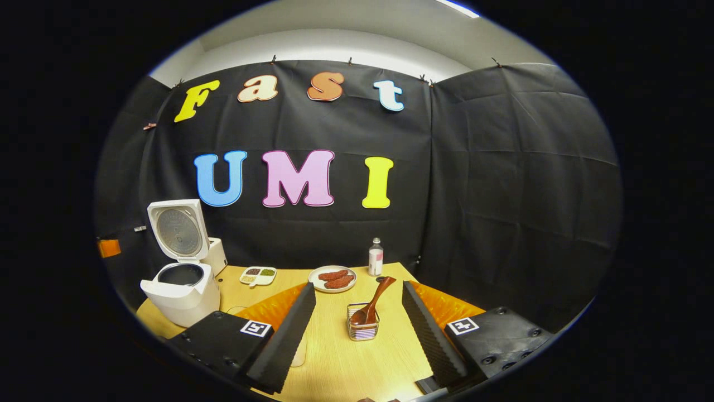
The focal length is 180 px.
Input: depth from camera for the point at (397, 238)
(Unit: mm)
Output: I'd say 1087 mm.
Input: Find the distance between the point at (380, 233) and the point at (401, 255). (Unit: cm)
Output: 25.8 cm
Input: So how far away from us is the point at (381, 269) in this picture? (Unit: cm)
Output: About 77.2 cm from the camera.
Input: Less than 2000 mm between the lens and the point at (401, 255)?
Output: Yes
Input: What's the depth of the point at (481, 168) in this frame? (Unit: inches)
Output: Maybe 30.8 in.
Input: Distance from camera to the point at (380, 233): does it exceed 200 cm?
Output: No
